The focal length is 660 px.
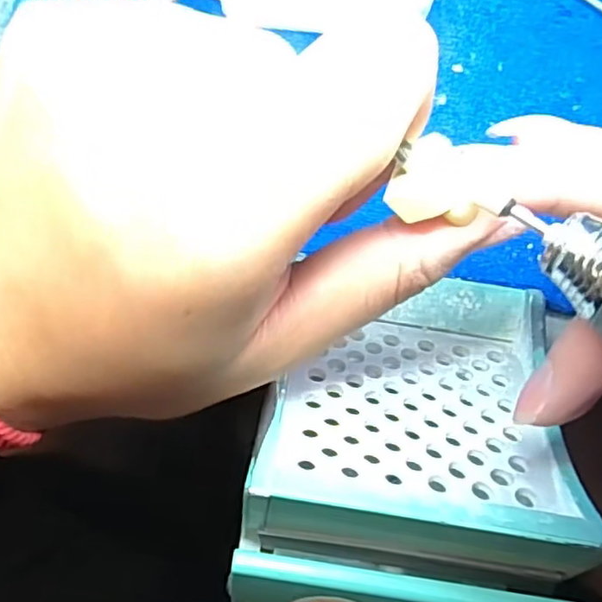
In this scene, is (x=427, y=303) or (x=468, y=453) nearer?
(x=468, y=453)

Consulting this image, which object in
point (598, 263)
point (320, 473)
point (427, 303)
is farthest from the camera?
point (427, 303)

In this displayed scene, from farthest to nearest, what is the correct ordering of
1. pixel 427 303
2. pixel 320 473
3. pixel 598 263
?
1. pixel 427 303
2. pixel 320 473
3. pixel 598 263

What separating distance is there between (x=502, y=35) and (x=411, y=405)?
0.118 m

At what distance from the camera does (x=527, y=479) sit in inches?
5.91

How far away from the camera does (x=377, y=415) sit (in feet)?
0.536

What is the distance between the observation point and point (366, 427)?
0.160 metres

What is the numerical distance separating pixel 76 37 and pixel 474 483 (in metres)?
0.129

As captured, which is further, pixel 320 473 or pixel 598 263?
pixel 320 473

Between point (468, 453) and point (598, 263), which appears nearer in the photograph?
point (598, 263)

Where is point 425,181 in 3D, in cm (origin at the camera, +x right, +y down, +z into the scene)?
(2.3, -2.2, 12.5)

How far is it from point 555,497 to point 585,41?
13.9 cm

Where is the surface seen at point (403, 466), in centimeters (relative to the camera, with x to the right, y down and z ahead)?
(2.4, 3.9, 15.1)

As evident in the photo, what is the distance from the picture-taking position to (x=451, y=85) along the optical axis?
204 millimetres

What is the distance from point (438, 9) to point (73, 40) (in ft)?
0.385

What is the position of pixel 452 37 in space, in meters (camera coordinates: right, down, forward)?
(0.046, -0.079, 0.204)

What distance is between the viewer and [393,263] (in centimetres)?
13.1

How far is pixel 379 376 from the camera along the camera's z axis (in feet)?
0.572

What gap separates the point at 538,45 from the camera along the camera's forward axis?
20.5 centimetres

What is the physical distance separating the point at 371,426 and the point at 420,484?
2.0 centimetres

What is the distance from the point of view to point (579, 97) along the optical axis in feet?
0.666

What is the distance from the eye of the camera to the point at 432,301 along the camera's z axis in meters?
0.194
